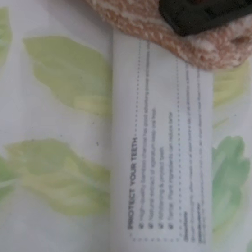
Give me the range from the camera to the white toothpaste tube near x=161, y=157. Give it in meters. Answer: Roughly 0.097 meters
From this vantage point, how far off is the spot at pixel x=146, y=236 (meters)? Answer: Roughly 0.086 meters
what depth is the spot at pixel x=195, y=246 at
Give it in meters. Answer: Roughly 0.085 meters
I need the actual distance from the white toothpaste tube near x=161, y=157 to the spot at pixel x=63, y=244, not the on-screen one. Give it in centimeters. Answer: Roughly 4.2 centimeters
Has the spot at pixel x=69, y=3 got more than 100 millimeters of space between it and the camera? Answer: Yes
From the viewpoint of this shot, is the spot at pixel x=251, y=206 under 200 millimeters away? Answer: Yes
